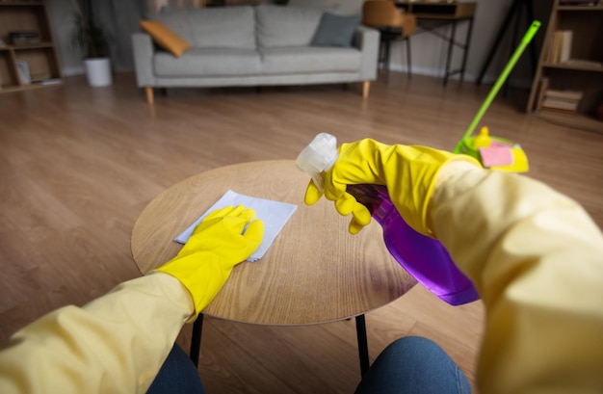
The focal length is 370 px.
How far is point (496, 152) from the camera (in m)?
1.80
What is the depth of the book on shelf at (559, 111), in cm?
310.9
